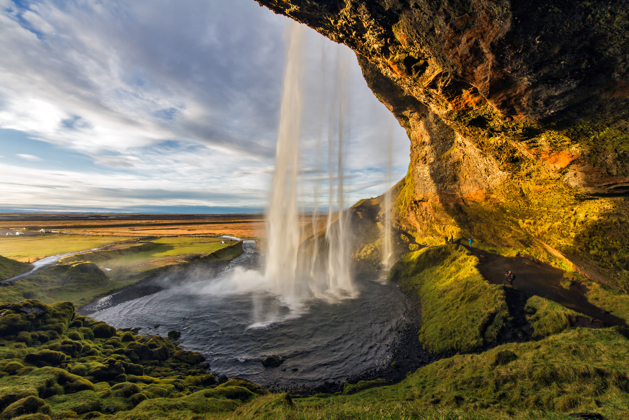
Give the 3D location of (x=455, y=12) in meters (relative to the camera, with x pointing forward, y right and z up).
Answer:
(7.59, 4.95, 6.94)

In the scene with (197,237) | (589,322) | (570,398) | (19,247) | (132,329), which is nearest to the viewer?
(570,398)

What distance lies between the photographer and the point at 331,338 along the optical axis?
15.2 metres

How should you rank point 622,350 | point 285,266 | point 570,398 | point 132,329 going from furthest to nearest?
point 285,266 → point 132,329 → point 622,350 → point 570,398

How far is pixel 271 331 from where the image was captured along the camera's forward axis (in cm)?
1614

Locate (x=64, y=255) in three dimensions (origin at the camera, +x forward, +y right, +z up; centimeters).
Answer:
(3516, -4077, -743)

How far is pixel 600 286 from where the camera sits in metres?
13.7

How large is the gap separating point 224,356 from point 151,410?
7.29 metres

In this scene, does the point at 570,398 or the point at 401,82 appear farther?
the point at 401,82

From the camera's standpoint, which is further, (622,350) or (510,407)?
(622,350)

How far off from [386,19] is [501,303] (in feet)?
56.1

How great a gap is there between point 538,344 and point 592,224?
25.5 ft

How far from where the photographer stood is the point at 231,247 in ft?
169

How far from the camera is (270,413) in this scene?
22.1 ft

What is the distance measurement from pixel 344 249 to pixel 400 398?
27.8 meters

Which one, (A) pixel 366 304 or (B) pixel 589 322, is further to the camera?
(A) pixel 366 304

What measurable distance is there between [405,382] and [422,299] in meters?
10.7

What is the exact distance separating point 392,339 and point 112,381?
602 inches

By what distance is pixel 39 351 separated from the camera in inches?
382

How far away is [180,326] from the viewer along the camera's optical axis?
17.5m

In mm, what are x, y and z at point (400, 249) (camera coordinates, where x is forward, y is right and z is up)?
(32969, 13080, -6080)

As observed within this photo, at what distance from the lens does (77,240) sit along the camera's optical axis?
5406 centimetres

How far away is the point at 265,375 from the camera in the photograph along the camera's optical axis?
40.0ft
